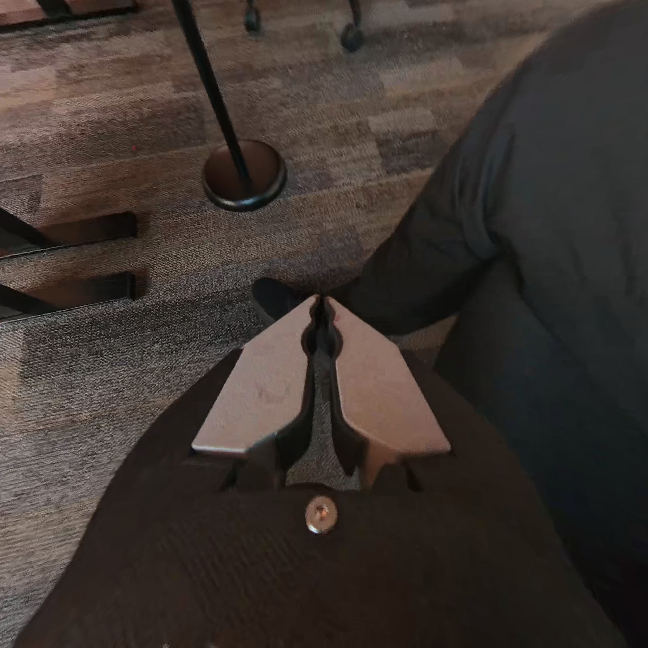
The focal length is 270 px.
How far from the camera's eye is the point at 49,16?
101.1cm

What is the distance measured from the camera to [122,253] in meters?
0.732

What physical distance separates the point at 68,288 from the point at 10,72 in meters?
0.977

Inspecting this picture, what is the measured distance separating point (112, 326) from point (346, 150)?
0.809 meters

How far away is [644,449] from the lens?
0.502 ft

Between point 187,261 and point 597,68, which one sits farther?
point 187,261

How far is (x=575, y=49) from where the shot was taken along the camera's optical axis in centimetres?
16.0

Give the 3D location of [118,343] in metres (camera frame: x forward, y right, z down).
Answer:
(0.656, -0.495, 0.048)

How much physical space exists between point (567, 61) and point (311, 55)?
44.57 inches

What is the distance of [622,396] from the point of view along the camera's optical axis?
155 millimetres

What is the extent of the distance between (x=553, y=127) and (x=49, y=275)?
1025 mm

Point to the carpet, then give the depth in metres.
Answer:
(105, 403), 0.615 metres

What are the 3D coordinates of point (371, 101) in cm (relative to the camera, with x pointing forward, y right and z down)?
(87.9, 15.3, -72.0)

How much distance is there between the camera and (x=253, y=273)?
0.705m

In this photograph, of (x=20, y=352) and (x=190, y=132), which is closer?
(x=20, y=352)

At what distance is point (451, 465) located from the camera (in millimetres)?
61

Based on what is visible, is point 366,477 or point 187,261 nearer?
point 366,477

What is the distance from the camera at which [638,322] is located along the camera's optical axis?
0.464 feet
